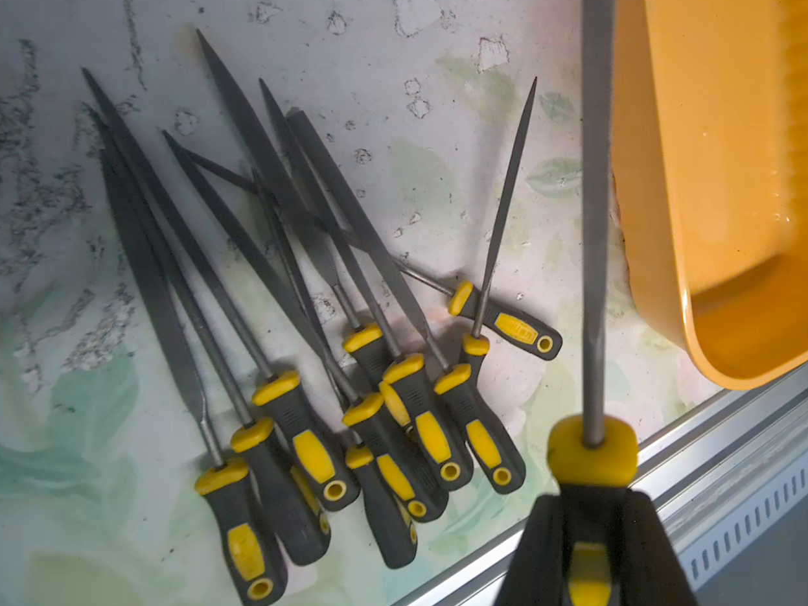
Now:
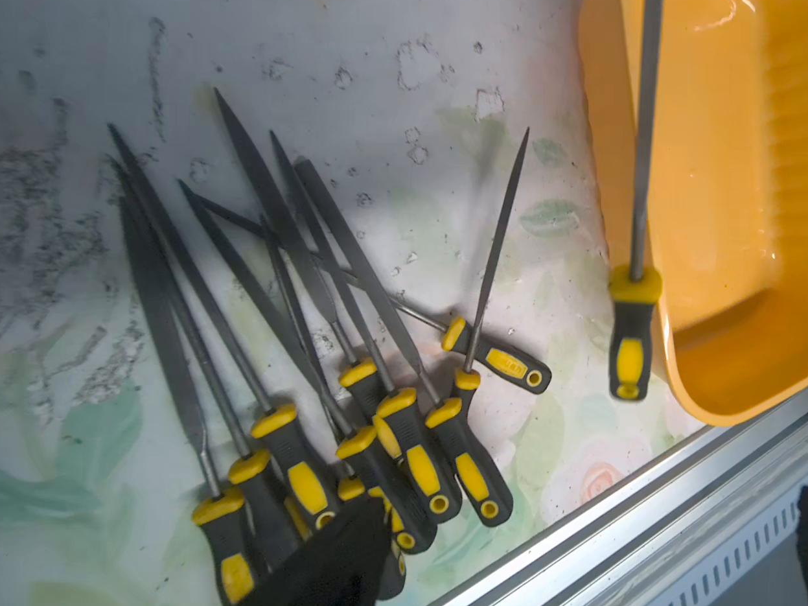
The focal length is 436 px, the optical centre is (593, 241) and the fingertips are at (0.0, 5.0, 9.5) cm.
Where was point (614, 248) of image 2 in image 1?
[626, 209]
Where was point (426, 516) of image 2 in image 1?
[437, 484]
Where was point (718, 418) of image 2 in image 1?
[735, 382]
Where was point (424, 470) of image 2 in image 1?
[434, 437]
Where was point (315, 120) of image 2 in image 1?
[308, 68]
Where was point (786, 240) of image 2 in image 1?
[800, 202]
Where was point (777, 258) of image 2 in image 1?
[791, 221]
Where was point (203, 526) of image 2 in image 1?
[206, 496]
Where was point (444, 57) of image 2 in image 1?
[444, 1]
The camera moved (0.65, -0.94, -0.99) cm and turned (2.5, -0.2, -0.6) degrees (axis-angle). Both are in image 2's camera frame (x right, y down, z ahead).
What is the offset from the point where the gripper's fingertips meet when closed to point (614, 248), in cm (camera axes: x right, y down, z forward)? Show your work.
In image 1: (626, 209)
Lens distortion: small, but non-square pixels can throw off triangulation
Depth: about 24.2 cm
Right of the camera = (x - centre x) * depth / focal length = (614 - 593) * 24.2 / 436 = 1.2 cm
Down from the camera = (y - centre y) * depth / focal length = (248 - 241) * 24.2 / 436 = 0.4 cm
From the fingertips = (right, down, depth) - fingertips = (1.2, 0.4, 24.2) - (0.0, 5.0, 9.5) = (1.2, -4.6, 14.7) cm
Is that point where the fingertips would close? no
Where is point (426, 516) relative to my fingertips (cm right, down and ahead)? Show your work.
In image 1: (437, 484)
Lens distortion: small
Corrected for the turn = (437, 484) rotated by (-2.5, 0.2, 0.6) degrees = (432, 508)
Parallax in y = 508 - 516 = -8 px, too small to triangulate
Depth: about 20.2 cm
Right of the camera: about -7.8 cm
Down from the camera: about 11.9 cm
From the fingertips = (right, down, depth) - fingertips = (-7.8, 11.9, 20.2) - (0.0, 5.0, 9.5) = (-7.8, 6.9, 10.7) cm
Is that point where the fingertips would close? no
